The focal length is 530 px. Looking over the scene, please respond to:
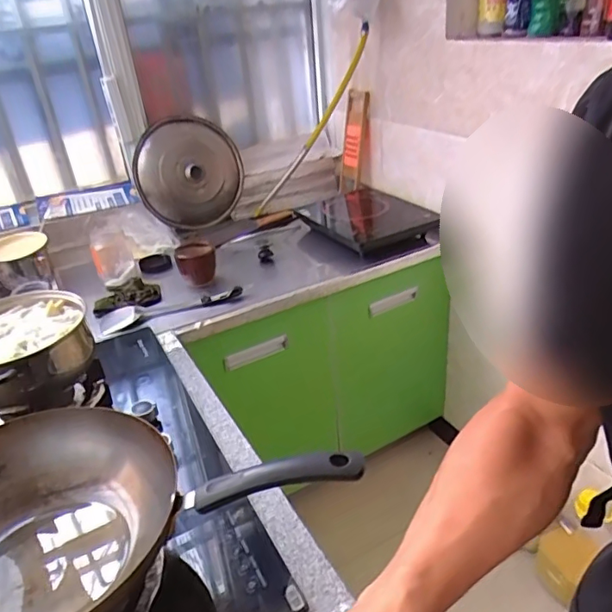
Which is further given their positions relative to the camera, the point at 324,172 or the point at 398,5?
the point at 324,172

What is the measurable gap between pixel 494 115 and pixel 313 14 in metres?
0.71

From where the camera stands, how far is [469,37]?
1275 millimetres

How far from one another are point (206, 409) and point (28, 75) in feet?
4.46

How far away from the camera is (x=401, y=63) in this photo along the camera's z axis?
1458mm

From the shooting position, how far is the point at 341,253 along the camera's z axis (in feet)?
4.75

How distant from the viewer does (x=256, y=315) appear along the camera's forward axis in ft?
4.04

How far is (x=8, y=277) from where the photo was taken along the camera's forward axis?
1.26m

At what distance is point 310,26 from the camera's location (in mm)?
1620

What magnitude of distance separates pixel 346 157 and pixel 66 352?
45.41 inches

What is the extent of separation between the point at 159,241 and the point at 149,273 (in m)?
0.18

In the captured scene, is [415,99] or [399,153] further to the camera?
[399,153]

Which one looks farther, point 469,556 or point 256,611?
point 256,611

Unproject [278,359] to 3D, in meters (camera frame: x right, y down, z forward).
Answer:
(-0.071, 0.140, 1.377)

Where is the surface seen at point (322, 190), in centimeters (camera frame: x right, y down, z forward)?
(5.8, -40.0, 183.6)

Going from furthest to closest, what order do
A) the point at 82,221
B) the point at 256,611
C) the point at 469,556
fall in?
the point at 82,221 → the point at 256,611 → the point at 469,556

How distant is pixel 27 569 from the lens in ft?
1.94

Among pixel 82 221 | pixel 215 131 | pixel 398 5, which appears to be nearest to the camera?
pixel 398 5

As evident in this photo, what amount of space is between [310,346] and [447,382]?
594 millimetres

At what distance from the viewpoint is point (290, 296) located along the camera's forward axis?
49.58 inches

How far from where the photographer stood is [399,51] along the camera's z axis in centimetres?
144.2

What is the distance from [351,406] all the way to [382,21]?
1.08 metres

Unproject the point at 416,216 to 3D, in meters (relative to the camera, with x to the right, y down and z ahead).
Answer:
(0.309, -0.249, 1.475)
